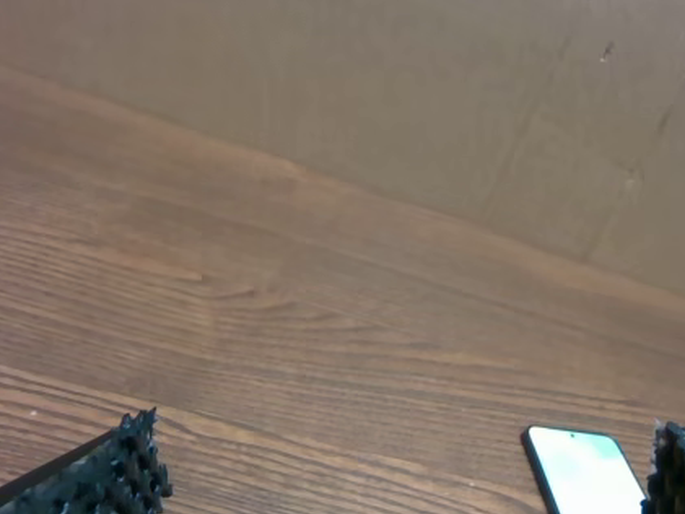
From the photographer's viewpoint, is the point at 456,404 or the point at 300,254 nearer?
the point at 456,404

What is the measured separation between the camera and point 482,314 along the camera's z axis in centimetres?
46.1

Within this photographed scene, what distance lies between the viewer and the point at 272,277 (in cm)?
41.9

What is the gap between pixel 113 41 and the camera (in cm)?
58.7

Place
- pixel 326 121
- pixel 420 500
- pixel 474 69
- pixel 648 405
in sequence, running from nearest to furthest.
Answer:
pixel 420 500 < pixel 648 405 < pixel 474 69 < pixel 326 121

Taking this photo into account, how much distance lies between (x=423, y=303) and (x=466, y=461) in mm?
159

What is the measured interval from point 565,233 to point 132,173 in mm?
478

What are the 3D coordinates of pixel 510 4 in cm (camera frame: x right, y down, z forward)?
(17.0, -25.7, 52.1)

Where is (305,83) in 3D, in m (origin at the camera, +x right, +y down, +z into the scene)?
(-0.038, -0.186, 0.582)

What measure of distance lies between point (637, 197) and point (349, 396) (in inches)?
18.19

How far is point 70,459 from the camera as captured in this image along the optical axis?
8.2 cm

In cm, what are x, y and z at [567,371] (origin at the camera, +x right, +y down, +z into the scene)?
(18.9, 9.7, 42.2)

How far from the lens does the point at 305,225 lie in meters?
0.502

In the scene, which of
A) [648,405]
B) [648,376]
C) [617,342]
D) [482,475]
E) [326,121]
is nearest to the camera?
[482,475]

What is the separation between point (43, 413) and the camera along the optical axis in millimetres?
274

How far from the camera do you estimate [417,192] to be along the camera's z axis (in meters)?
0.623

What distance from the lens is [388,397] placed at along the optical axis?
344 millimetres

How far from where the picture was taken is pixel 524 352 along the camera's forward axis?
430 mm

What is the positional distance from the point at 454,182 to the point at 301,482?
422 mm

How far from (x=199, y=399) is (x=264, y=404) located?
0.036 metres

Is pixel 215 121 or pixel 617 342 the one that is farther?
pixel 215 121

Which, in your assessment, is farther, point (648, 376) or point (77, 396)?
point (648, 376)

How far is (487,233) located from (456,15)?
0.240 m
